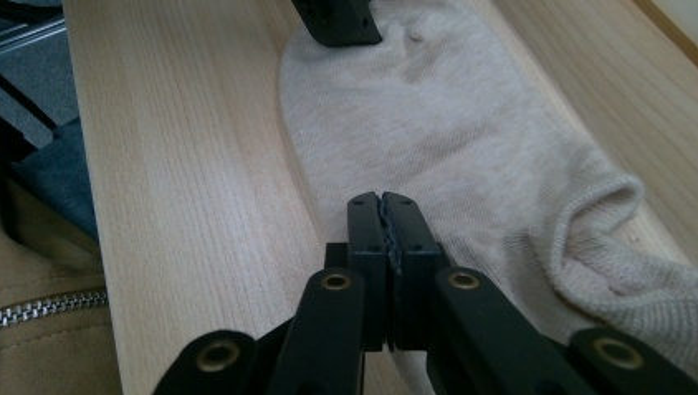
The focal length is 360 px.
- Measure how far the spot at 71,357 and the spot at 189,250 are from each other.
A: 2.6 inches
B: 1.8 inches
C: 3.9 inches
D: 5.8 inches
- A
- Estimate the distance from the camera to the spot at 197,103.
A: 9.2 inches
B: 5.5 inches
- B
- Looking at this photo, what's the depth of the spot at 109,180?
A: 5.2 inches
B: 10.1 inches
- A
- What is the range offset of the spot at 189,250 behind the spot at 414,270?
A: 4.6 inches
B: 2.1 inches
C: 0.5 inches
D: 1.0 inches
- B
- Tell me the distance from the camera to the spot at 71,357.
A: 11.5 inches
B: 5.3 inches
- B
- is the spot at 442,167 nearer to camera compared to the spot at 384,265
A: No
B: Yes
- A
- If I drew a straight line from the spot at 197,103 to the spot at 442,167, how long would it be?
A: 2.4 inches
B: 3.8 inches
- B
